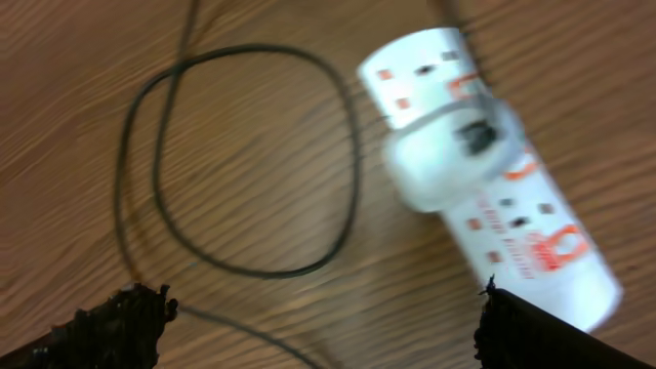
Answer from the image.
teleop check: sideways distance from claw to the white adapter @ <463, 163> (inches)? right: 2.8 in
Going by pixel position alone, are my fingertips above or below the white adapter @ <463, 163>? below
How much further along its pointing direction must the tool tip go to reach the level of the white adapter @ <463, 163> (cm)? 8.6 cm
